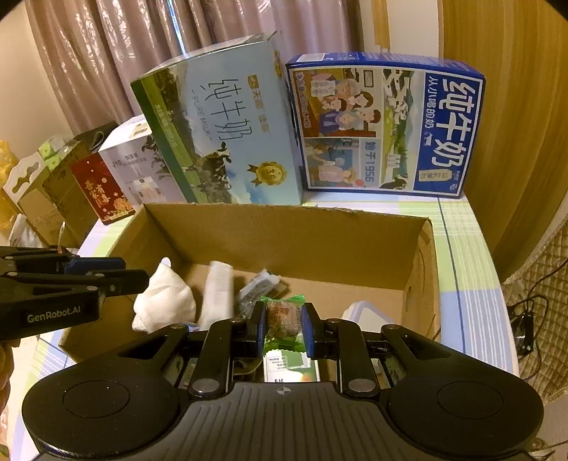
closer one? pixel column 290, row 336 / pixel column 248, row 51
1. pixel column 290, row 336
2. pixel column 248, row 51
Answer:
1.
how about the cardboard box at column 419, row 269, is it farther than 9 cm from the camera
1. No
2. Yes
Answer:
2.
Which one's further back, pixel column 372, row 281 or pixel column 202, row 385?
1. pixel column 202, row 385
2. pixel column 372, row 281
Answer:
2.
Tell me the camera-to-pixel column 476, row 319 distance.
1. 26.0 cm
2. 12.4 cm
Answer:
1.
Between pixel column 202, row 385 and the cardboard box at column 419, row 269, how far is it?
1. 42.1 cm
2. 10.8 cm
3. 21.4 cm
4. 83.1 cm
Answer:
3.
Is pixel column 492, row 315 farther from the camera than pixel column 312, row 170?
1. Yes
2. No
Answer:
2.
